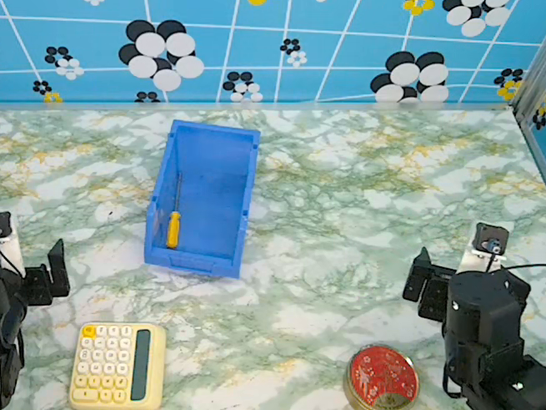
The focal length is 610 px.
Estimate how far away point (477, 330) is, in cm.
63.2
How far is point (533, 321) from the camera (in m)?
0.938
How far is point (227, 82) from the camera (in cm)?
123.2
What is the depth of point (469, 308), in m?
0.628
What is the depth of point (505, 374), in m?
0.646
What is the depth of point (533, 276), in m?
0.983
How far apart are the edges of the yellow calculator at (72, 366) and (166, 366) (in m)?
0.134
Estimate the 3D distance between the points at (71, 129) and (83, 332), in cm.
43.1
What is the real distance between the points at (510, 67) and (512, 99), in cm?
8.4
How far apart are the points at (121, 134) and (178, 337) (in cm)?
42.8
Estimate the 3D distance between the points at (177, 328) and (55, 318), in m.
0.189
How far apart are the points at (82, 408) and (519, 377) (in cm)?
55.0
